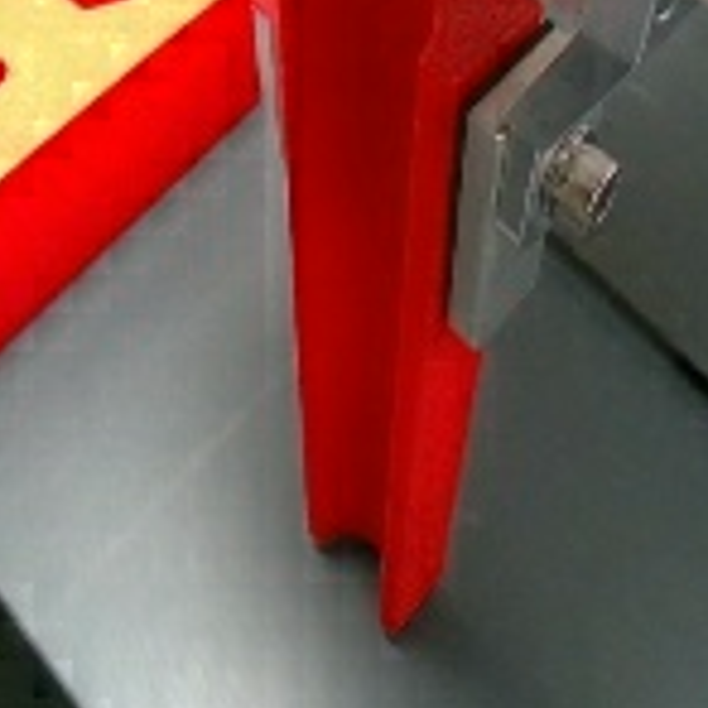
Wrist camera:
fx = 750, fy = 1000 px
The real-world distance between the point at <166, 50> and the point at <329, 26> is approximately sixteen centimetres.
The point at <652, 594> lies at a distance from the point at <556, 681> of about four centimetres.
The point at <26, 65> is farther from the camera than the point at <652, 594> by four centimetres.
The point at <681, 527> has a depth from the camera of twenty-four centimetres.
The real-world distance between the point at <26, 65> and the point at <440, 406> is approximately nineteen centimetres.
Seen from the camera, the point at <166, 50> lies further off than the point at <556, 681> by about six centimetres.
